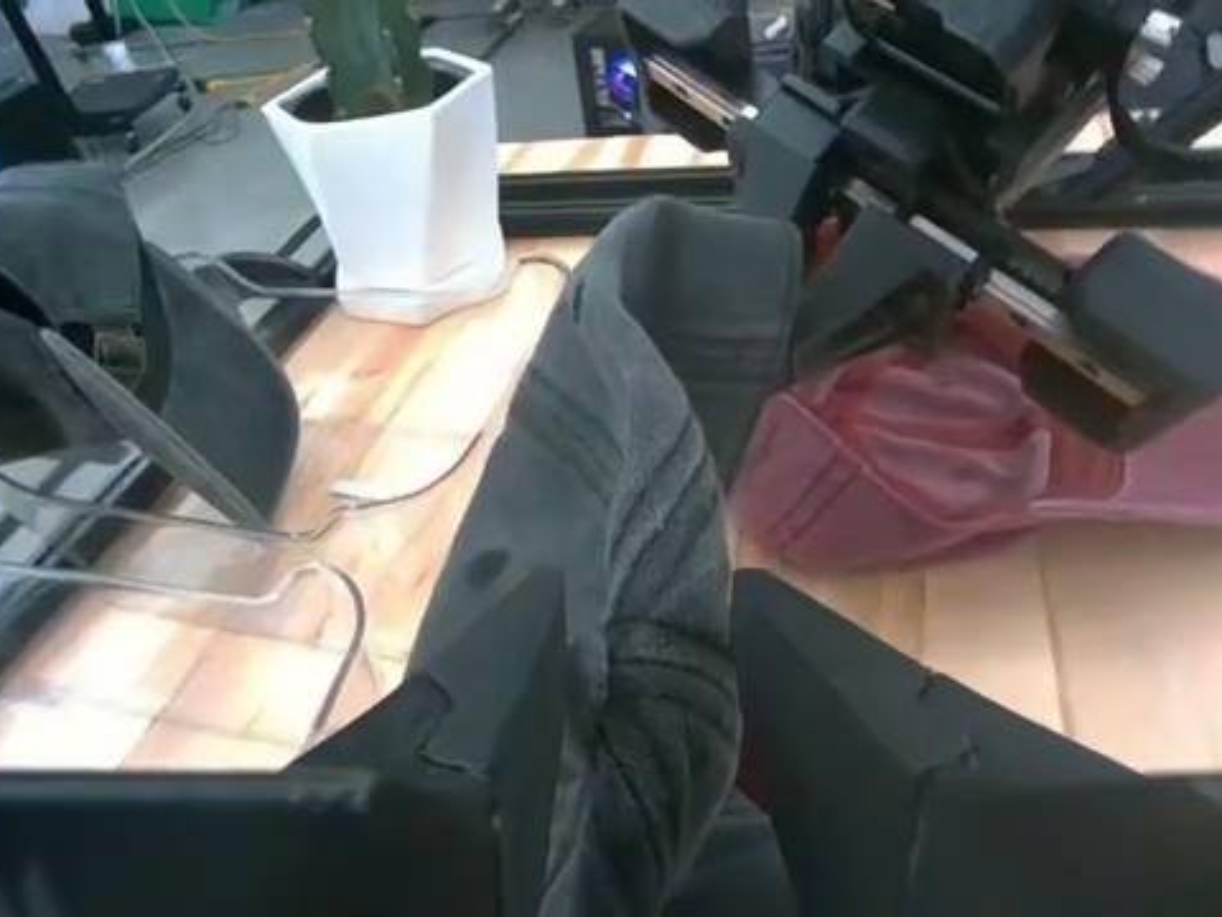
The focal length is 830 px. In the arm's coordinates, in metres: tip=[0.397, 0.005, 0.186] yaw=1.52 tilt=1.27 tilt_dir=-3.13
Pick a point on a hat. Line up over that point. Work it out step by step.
Hat: at (31, 342)
Spot straight below the gripper: below the image
Offset right in the image ≈ -0.220 m
Offset up in the image ≈ 0.191 m
Image right, in the arm's axes = (cos(yaw), sin(yaw)) = (cos(1.52), sin(1.52)) = (0.051, 0.999)
Image up, in the arm's axes = (-sin(yaw), cos(yaw)) = (-0.999, 0.051)
Move = offset right * image right + offset up * image up = -0.220 * (0.051, 0.999) + 0.191 * (-0.999, 0.051) = (-0.202, -0.210) m
Target = tip + move = (0.397, 0.005) + (-0.202, -0.210) = (0.195, -0.205) m
Length of the move = sqrt((-0.202)^2 + (-0.210)^2) = 0.291 m
Lined up already (within 0.02 m)? 0.291 >= 0.02, so no
